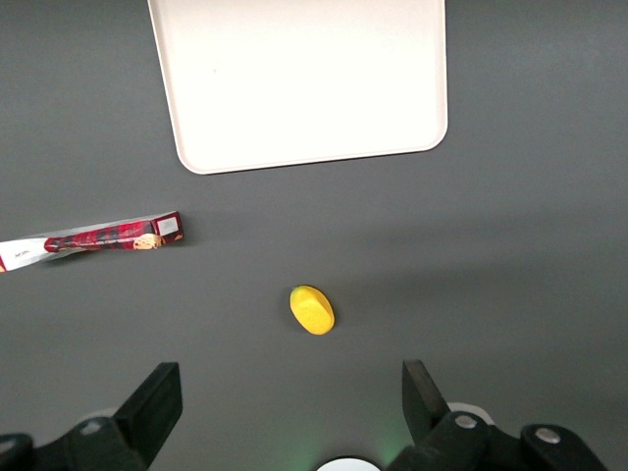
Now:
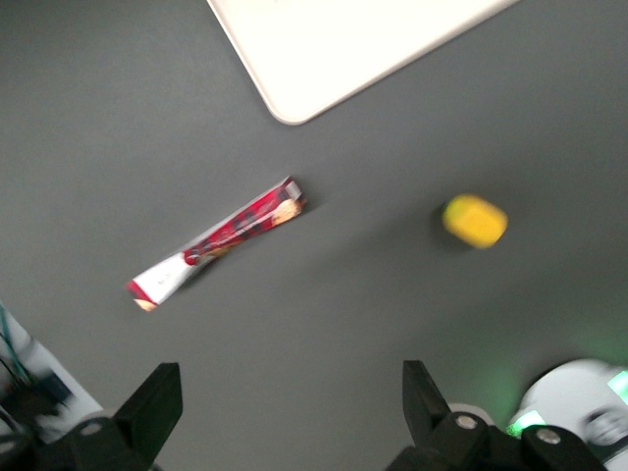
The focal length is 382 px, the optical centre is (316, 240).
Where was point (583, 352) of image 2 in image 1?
[370, 454]
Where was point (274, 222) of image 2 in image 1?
[134, 246]
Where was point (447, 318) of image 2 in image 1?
[268, 382]
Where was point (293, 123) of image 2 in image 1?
[195, 171]
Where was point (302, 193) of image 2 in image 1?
[179, 230]
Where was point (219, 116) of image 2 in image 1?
[135, 139]
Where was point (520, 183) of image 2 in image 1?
[361, 296]
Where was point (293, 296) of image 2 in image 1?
[144, 311]
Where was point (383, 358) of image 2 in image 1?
[202, 394]
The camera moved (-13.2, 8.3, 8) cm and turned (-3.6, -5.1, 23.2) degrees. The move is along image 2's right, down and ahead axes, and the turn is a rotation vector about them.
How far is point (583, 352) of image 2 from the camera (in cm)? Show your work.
Match in image 1: (370, 454)
Lens distortion: small
Corrected for the turn = (370, 454) rotated by (3.6, 5.1, -23.2) degrees = (478, 384)
Parallax in x = 478 − 583 = -105 px
Pixels from centre = 478 − 316 = 162 px
Depth = (focal length × move right − pixels from centre × move ahead) / parallax = (382 × (-13.2) − 162 × 8) / (-105) = (-5042.4 − 1296) / (-105) = -6338.4 / (-105) = 60.4 cm
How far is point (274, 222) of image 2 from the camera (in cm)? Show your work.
Match in image 1: (134, 246)
Lens distortion: small
Corrected for the turn = (134, 246) rotated by (3.6, 5.1, -23.2) degrees = (185, 285)
Parallax in x = 185 − 274 = -89 px
Pixels from centre = 185 − 316 = -131 px
Depth = (focal length × move right − pixels from centre × move ahead) / parallax = (382 × (-13.2) − (-131) × 8) / (-89) = (-5042.4 − (-1048)) / (-89) = -3994.4 / (-89) = 44.9 cm
